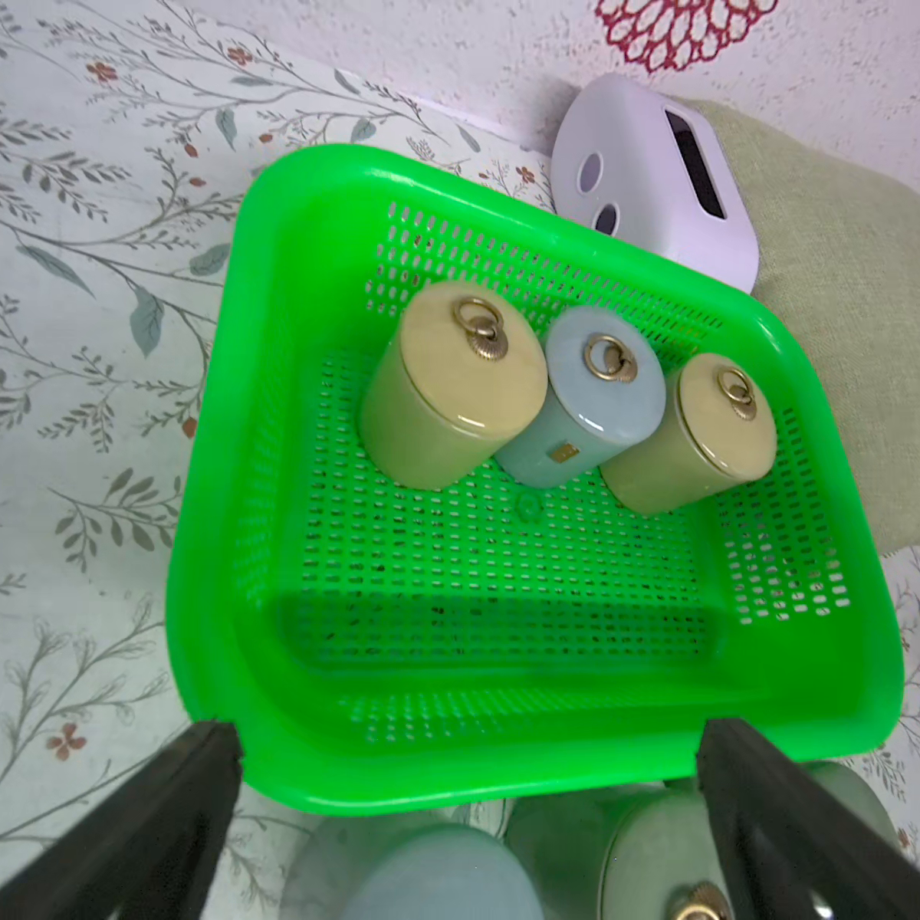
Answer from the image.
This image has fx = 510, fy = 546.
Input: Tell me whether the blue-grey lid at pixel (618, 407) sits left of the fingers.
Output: No
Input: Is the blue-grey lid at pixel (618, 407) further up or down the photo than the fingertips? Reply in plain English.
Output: The blue-grey lid at pixel (618, 407) is further up in the photo.
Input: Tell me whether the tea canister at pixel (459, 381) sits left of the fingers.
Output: Yes
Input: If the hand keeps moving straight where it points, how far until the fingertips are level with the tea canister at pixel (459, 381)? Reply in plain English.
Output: The approach-axis offset between the TCP and the tea canister at pixel (459, 381) is 15.7 cm.
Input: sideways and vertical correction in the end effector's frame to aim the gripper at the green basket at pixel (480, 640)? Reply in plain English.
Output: The sideways and vertical offset from the gripper's axis to the green basket at pixel (480, 640) is 0.1 cm to the left and 12.6 cm down.
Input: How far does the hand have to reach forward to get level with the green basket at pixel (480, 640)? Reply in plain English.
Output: Along where the gripper points, the separation between its tips and the green basket at pixel (480, 640) is 14.8 cm.
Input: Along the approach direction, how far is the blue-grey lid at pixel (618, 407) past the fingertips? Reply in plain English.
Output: The approach depth from the fingertips to the blue-grey lid at pixel (618, 407) is about 18.8 cm.
